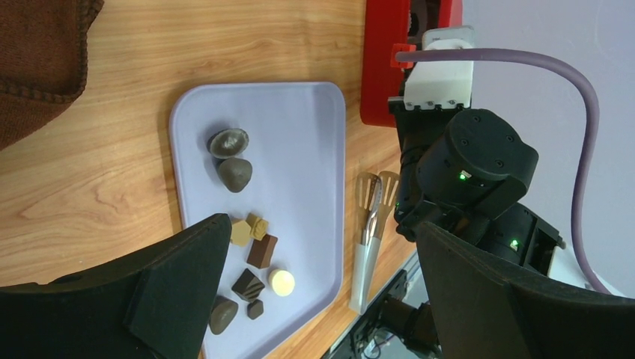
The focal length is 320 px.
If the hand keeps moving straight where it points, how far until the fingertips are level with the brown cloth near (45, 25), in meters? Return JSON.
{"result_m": 0.089}

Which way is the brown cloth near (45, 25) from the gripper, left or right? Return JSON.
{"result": "left"}

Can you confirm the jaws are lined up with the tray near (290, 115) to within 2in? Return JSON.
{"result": false}

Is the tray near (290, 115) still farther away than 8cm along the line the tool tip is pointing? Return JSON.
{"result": true}

